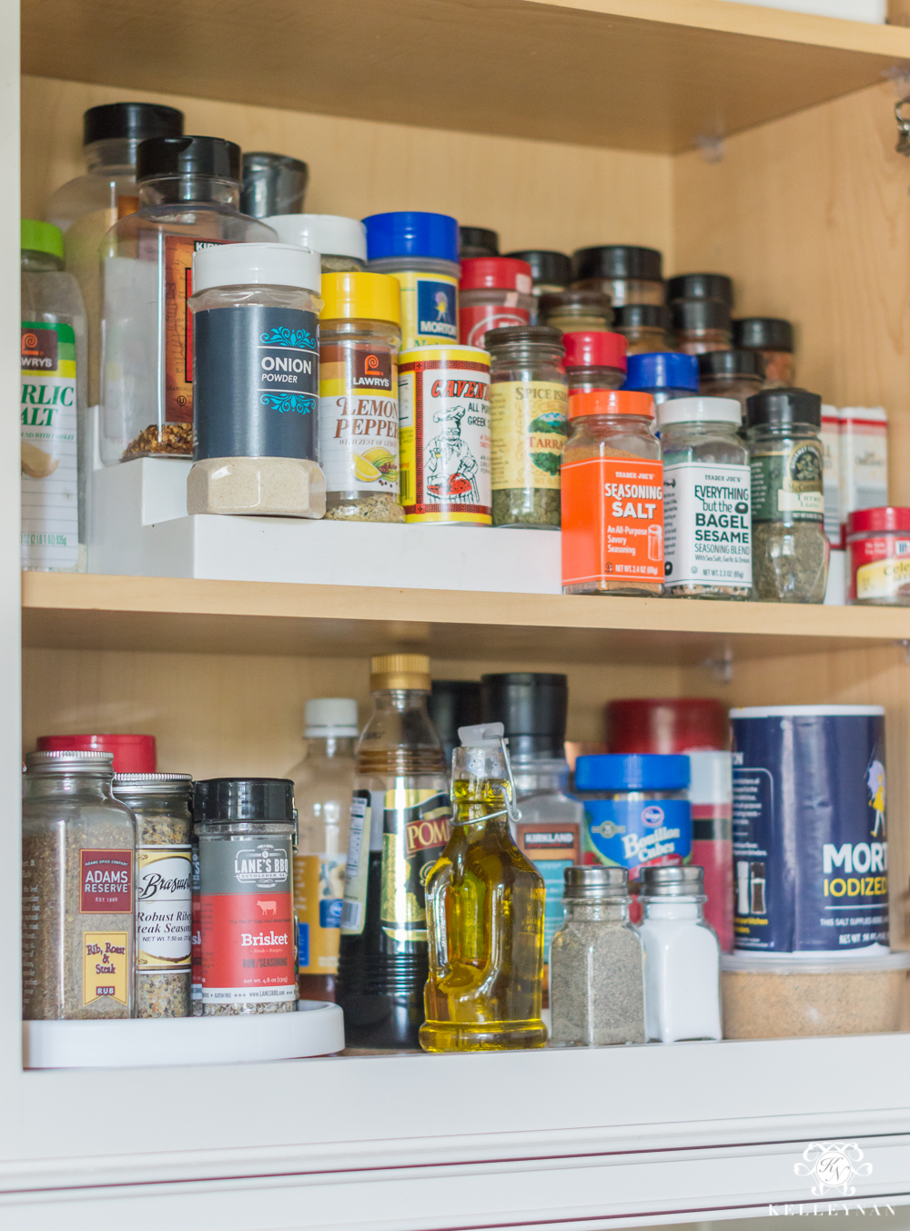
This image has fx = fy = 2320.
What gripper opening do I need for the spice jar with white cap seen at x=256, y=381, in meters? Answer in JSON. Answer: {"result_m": 0.06}
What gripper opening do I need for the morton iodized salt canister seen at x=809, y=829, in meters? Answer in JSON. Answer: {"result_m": 0.08}
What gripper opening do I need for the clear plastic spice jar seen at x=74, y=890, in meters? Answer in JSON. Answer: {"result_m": 0.05}
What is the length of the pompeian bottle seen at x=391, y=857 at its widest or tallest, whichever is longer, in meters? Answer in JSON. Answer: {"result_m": 0.22}
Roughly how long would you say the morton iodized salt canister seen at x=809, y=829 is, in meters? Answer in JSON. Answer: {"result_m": 0.14}
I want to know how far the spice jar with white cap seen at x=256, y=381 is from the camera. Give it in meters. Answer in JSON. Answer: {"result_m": 1.16}
